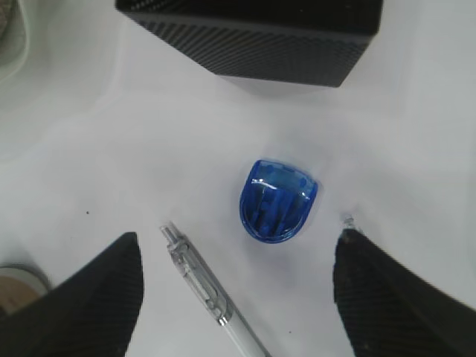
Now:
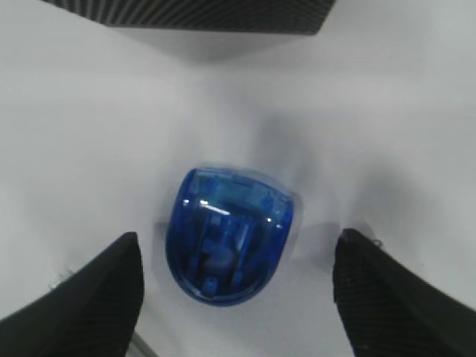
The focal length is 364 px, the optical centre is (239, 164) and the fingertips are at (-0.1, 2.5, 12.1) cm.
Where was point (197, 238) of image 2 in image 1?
[257, 201]
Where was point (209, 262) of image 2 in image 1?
[264, 216]
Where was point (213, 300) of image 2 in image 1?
[266, 238]
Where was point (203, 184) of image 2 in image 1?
[264, 169]
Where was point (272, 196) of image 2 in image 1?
[305, 179]
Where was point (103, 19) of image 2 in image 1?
[212, 69]
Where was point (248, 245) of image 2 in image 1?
[288, 208]
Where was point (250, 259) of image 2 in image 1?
[289, 215]
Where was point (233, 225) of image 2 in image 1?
[280, 195]
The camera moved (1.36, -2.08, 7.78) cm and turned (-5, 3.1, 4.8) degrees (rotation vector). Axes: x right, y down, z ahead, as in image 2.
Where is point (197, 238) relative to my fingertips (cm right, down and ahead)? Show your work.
Match in image 1: (257, 201)
Lens distortion: small
Without the rotation = (257, 201) rotated by (5, -3.1, -4.8) degrees = (239, 168)
Disparity in y = 168 - 238 = -70 px
Pixels from centre = 168 - 164 = 4 px
Depth = (focal length * move down - pixels from centre * move ahead) / disparity = (364 * (-2.08) - 4 * 7.78) / (-70) = (-757.12 - 31.12) / (-70) = -788.24 / (-70) = 11.3 cm
Right of the camera = (x - centre x) * depth / focal length = (197 - 239) * 11.3 / 364 = -1.3 cm
Down from the camera = (y - centre y) * depth / focal length = (238 - 164) * 11.3 / 364 = 2.3 cm
Offset = (right, down, depth) - fingertips = (-1.3, 2.3, 11.3) - (-0.1, 2.5, 12.1) = (-1.2, -0.2, -0.8) cm
Would the fingertips close on that exact spot? yes
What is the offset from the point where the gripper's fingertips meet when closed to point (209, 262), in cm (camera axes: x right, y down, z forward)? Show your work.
Match in image 1: (264, 216)
Lens distortion: small
Without the rotation = (264, 216) rotated by (5, -3.1, -4.8) degrees = (247, 182)
Disparity in y = 182 - 262 = -80 px
Pixels from centre = 182 - 164 = 18 px
Depth = (focal length * move down - pixels from centre * move ahead) / disparity = (364 * (-2.08) - 18 * 7.78) / (-80) = (-757.12 - 140.04) / (-80) = -897.16 / (-80) = 11.2 cm
Right of the camera = (x - centre x) * depth / focal length = (209 - 239) * 11.2 / 364 = -0.9 cm
Down from the camera = (y - centre y) * depth / focal length = (262 - 164) * 11.2 / 364 = 3.0 cm
Offset = (right, down, depth) - fingertips = (-0.9, 3.0, 11.2) - (-0.1, 2.5, 12.1) = (-0.8, 0.5, -0.9) cm
Would the fingertips close on that exact spot? yes
